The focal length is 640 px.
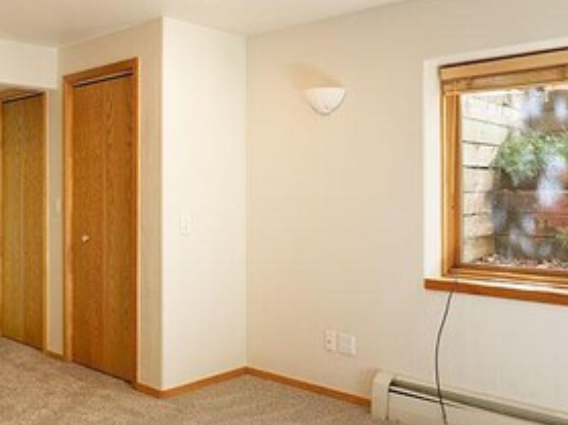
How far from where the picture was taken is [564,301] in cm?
305

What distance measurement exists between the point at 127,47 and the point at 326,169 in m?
1.53

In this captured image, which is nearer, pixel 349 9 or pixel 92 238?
pixel 349 9

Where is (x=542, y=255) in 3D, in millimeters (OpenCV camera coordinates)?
(1352, 222, 3353)

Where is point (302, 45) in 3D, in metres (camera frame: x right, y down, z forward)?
(0.12, -1.08, 4.08)

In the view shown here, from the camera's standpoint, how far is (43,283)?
16.3ft

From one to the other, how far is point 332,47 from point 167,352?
215cm

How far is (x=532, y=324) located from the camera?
3.16 m

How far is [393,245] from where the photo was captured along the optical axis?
3669 millimetres

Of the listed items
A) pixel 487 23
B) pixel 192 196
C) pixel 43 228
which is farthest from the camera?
pixel 43 228

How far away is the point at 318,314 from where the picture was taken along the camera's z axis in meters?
4.05

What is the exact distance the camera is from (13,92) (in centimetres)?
522

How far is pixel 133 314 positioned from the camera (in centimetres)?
414

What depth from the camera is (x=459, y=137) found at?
3608 millimetres

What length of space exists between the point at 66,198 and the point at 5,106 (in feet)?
4.39

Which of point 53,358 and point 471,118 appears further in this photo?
point 53,358

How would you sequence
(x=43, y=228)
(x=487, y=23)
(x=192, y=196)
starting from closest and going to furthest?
1. (x=487, y=23)
2. (x=192, y=196)
3. (x=43, y=228)

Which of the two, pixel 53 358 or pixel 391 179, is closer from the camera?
pixel 391 179

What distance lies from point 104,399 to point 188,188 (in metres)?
1.40

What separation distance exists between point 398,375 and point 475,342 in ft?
1.66

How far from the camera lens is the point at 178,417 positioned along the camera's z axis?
11.8 feet

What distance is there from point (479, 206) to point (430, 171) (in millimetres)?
339

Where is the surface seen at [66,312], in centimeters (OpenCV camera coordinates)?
(-161, 73, 469)
